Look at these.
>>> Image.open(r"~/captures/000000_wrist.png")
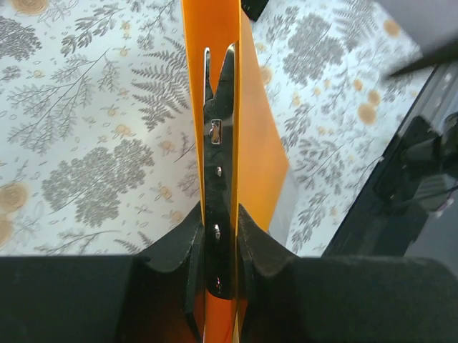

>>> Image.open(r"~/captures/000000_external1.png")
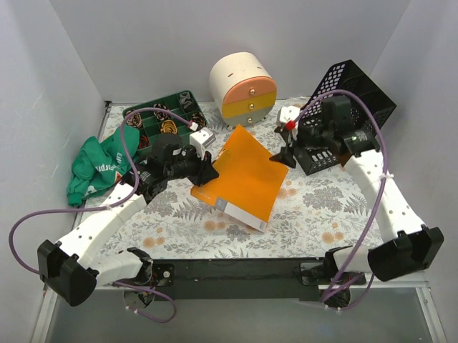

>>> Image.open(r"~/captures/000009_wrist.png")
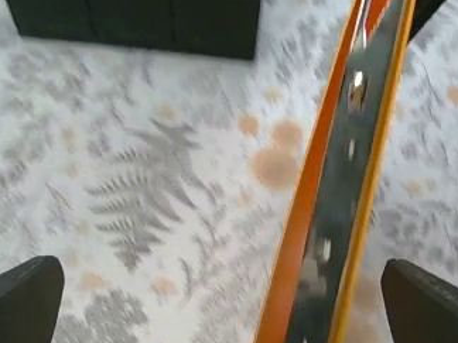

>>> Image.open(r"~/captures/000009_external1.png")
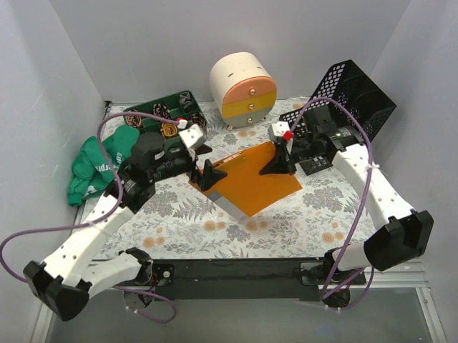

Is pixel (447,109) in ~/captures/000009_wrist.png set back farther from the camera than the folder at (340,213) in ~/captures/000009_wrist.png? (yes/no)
yes
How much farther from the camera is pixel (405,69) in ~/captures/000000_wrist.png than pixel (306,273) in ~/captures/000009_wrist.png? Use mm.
33 mm
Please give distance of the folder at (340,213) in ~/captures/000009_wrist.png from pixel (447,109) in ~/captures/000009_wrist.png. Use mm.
489 mm
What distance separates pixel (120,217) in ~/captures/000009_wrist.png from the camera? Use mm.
488 mm
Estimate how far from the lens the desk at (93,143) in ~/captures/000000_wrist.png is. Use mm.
342 mm
